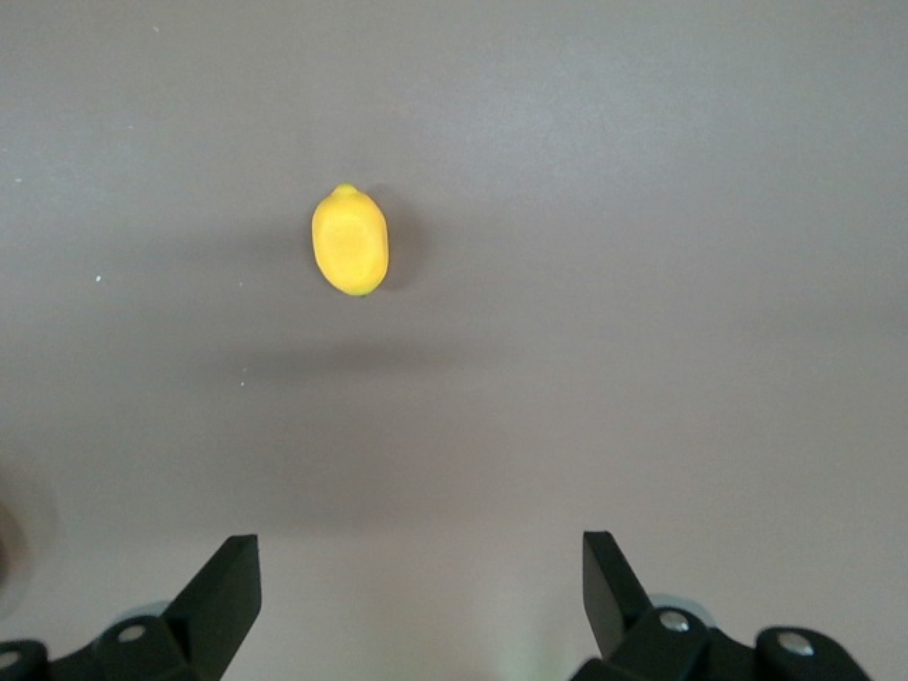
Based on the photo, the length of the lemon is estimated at 3 inches.
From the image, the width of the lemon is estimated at 2 inches.
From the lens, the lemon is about 17 inches away.
